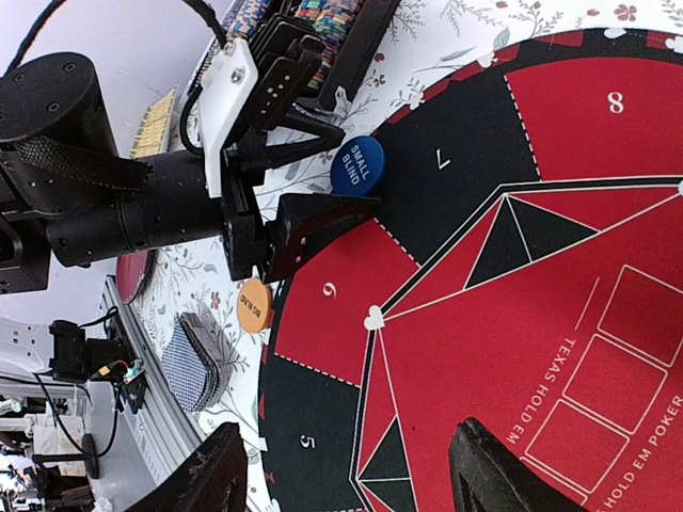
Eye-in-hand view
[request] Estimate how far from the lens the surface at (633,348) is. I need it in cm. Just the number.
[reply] 13.3
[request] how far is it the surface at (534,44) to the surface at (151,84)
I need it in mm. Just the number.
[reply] 631
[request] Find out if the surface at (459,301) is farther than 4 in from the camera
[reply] yes
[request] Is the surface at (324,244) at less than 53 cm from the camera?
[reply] yes
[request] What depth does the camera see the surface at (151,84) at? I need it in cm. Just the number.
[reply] 55.9
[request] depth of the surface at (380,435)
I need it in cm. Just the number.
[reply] 21.1
